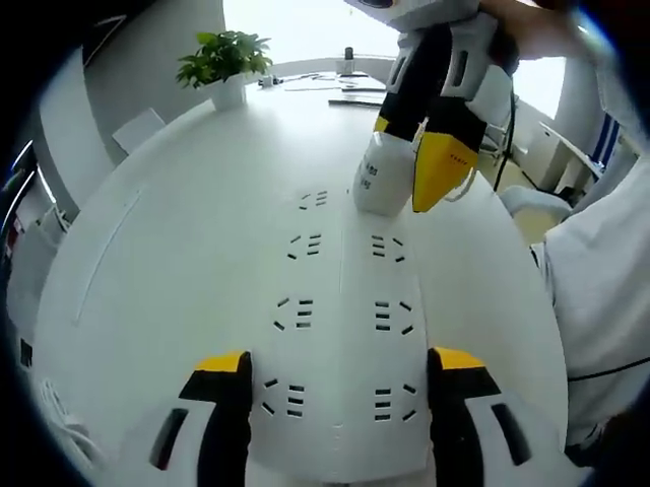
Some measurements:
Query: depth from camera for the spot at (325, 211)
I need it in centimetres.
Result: Roughly 14.5 centimeters.
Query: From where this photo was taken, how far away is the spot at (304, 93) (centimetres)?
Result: Close to 57.2 centimeters.
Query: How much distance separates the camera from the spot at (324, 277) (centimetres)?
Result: Approximately 11.8 centimeters.
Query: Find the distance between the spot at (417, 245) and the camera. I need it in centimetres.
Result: The depth is 16.8 centimeters.
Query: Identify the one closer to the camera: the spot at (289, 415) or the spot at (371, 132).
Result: It looks like the spot at (289, 415) is nearer.
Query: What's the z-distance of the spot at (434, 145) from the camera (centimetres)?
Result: Approximately 8.5 centimeters.
